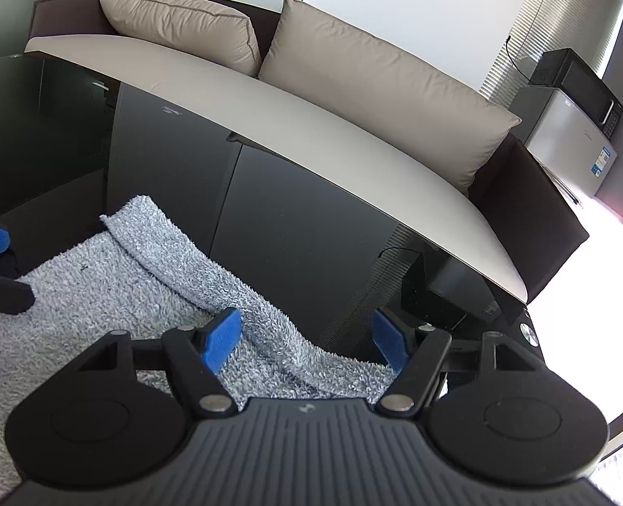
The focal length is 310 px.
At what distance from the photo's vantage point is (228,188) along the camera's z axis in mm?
293

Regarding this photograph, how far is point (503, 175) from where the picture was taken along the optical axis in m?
0.964

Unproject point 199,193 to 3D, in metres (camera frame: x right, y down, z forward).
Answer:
(-0.102, -0.054, 0.267)

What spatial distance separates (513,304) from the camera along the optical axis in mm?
382

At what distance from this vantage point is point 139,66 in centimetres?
64.6

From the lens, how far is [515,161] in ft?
2.963

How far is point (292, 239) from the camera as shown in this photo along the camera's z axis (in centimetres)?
27.1

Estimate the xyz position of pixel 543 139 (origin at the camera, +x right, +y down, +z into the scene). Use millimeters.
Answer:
(975, -463, 954)

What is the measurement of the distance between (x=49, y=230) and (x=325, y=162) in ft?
1.641

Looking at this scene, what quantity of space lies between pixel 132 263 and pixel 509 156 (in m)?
1.234

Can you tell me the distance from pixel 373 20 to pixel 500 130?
72.8cm

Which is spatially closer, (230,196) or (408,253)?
(230,196)

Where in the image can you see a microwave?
[585,87]

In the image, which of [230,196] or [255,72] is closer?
[230,196]

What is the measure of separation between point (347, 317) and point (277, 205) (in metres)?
0.137

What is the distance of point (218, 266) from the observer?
197 millimetres

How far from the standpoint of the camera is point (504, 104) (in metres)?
1.332

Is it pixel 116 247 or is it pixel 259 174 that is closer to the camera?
pixel 116 247
